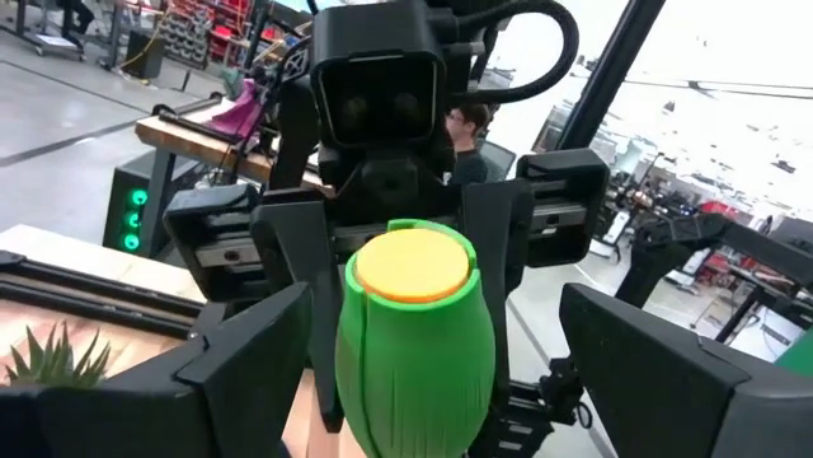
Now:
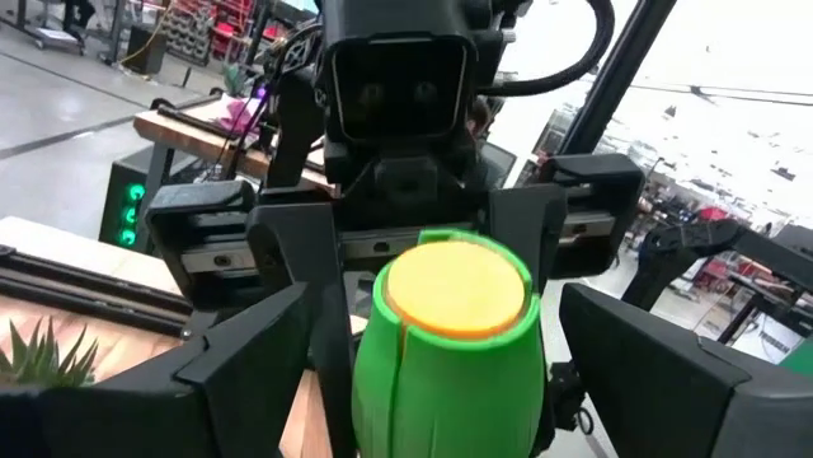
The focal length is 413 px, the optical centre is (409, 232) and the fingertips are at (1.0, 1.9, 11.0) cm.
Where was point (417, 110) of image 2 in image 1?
[398, 117]
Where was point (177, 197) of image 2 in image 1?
[190, 200]
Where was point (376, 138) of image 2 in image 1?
[363, 143]
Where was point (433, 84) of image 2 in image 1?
[411, 94]
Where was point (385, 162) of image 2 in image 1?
[371, 164]
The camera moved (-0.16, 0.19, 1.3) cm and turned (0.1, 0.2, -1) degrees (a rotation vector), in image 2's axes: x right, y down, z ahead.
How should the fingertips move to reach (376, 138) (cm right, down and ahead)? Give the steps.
In image 1: (363, 143)
Lens distortion: small, but the parallax is too slight for a reliable depth
Depth by eye ≈ 15.4 cm
Right of the camera = (x − centre x) × depth / focal length = (376 − 409) × 15.4 / 413 = -1.2 cm
Down from the camera = (y − centre y) × depth / focal length = (138 − 232) × 15.4 / 413 = -3.5 cm
From the fingertips = (right, down, depth) − fingertips = (-1.2, -3.5, 15.4) − (1.0, 1.9, 11.0) = (-2.2, -5.4, 4.4) cm
Between the fingers? no
